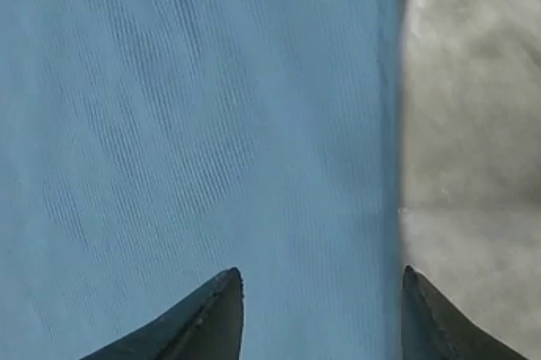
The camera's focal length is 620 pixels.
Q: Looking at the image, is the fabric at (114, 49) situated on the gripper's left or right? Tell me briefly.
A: Left, judging by the image.
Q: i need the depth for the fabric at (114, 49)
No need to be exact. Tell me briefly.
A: That's 0.20 m.
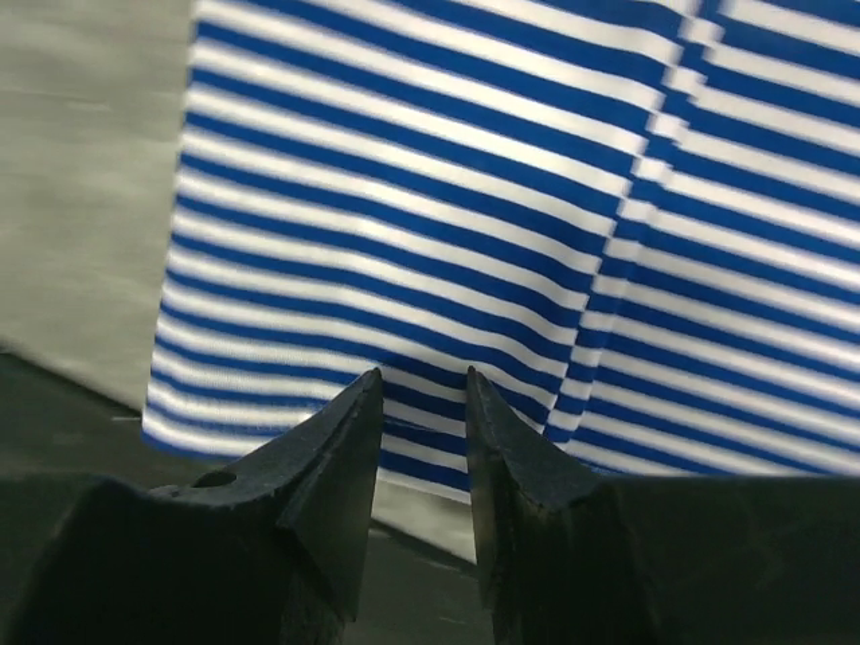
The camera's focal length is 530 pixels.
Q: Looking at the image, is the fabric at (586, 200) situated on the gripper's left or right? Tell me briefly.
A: Right, judging by the image.
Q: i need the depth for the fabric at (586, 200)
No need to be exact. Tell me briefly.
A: That's 0.13 m.
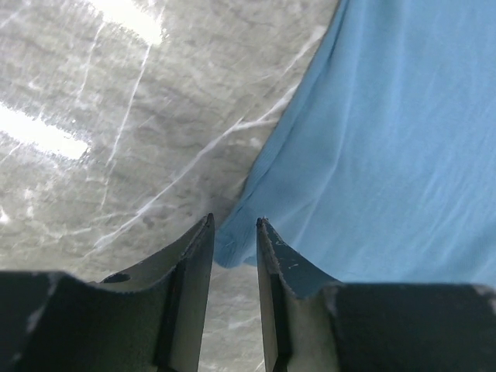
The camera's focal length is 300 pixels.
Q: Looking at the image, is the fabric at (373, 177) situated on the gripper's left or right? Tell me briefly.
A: Right, judging by the image.
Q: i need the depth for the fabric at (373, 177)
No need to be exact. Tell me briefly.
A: That's 0.22 m.
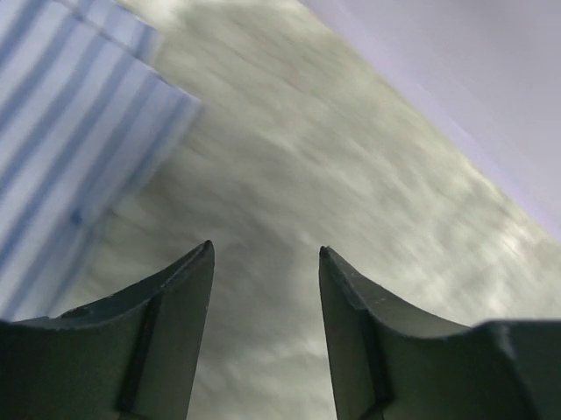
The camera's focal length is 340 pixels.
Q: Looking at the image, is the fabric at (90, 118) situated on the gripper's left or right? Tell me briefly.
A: Left, judging by the image.
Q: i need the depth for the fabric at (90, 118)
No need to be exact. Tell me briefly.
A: That's 0.14 m.
